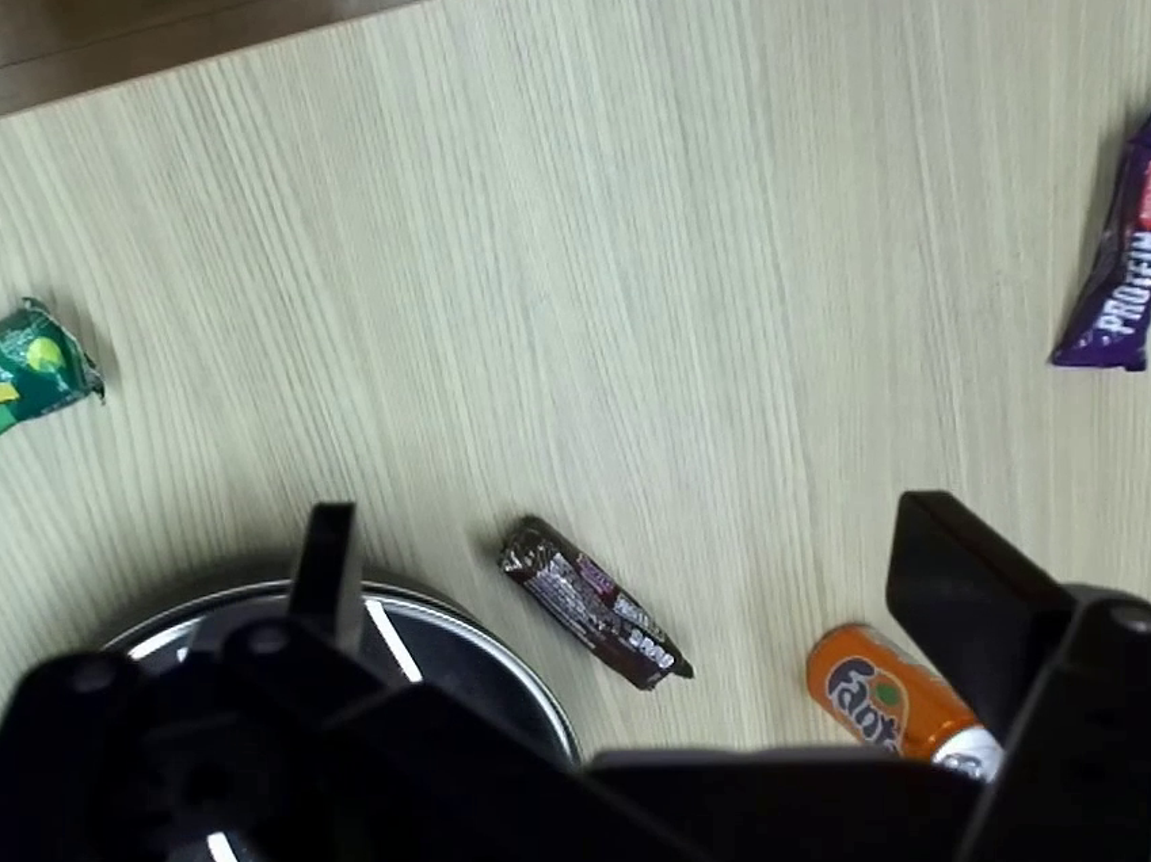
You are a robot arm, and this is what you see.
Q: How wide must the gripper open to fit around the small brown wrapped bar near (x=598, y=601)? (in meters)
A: Approximately 0.036 meters.
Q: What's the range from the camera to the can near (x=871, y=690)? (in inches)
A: Its depth is about 21.5 inches.
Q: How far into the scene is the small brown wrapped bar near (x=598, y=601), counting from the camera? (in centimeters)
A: 51.3 centimeters from the camera.
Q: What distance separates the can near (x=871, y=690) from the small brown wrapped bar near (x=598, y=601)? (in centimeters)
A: Somewhere around 16.8 centimeters.
